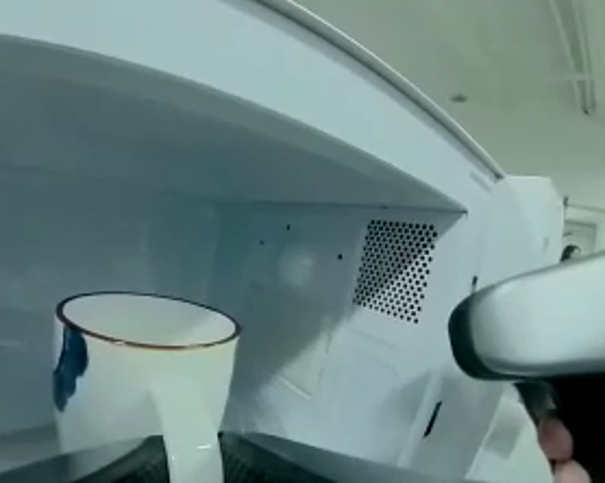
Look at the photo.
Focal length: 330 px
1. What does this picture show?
It shows a close-up view of a white mug with a blue mark at the opening of a white microwave.
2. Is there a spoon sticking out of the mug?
No, there isn't.
3. Tell which is farther away: the spot at pixel (414, 29) or the spot at pixel (436, 386).
The spot at pixel (414, 29) is the more distant one.
4. Depth estimate for the white mug @ (136, 368), please. (Unit: millimetres)
It's about 89 millimeters away.
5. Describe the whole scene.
A white mug with a dark rim and a blue patch on its side is in front of the open, pale interior of a microwave, above the dark gripper jaws at the bottom of the view. The microwave's inner wall has a patch of small round holes. On the right are a rounded silver and black object and some fingertips, with a pale ceiling above.
6. The spot at pixel (31, 79) and the spot at pixel (323, 105): how much farther off is the second one in millimetres?
By about 41 millimeters.
7. Which one is closer up, the spot at pixel (305, 233) or the spot at pixel (260, 9)?
The spot at pixel (260, 9), by the look of it.
